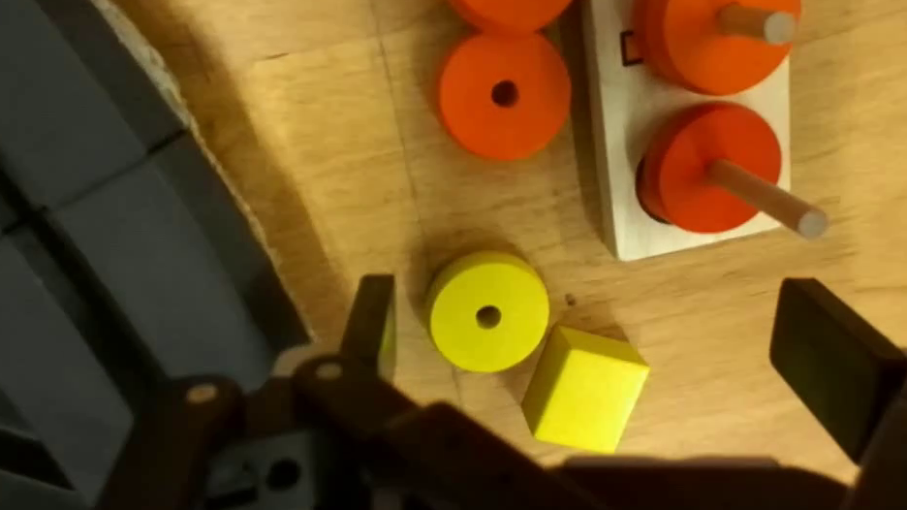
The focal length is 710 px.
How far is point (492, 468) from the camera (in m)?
0.09
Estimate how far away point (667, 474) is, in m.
0.09
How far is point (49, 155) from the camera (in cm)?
14.2
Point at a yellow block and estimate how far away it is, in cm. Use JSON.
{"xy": [591, 371], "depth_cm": 21.2}
